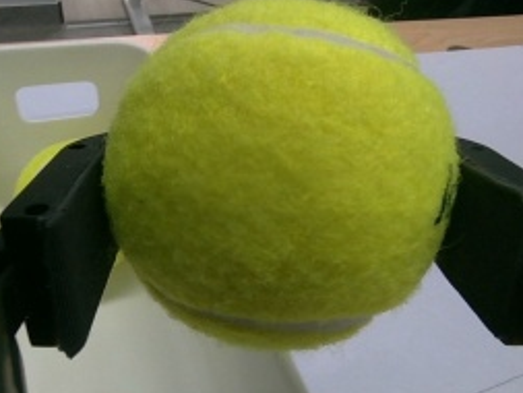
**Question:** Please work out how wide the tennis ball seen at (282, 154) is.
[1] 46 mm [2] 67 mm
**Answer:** [2]

